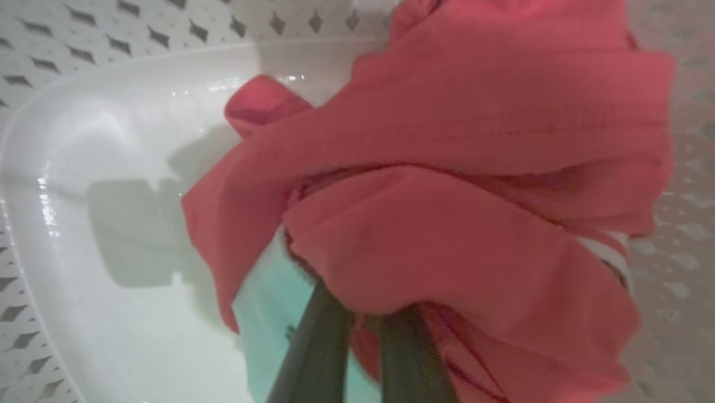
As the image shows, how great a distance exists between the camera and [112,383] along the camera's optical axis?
0.533 ft

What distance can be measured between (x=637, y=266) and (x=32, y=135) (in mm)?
320

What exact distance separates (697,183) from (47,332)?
364 mm

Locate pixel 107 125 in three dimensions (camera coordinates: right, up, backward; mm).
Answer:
(-100, 30, -128)

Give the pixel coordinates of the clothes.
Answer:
[463, 168]

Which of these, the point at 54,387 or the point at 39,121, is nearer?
the point at 39,121

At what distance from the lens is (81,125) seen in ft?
0.41

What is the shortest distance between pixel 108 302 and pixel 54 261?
29 millimetres

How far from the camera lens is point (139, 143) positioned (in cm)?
13.4

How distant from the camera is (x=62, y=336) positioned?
0.488 feet

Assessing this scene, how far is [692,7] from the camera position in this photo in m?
0.15

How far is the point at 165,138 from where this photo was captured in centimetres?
13.5

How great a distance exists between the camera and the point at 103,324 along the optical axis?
0.15 metres

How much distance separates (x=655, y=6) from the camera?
0.15 metres

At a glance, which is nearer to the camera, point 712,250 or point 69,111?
point 69,111

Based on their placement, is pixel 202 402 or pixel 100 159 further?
pixel 202 402

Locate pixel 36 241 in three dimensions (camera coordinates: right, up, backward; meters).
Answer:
(-0.139, -0.017, -0.137)
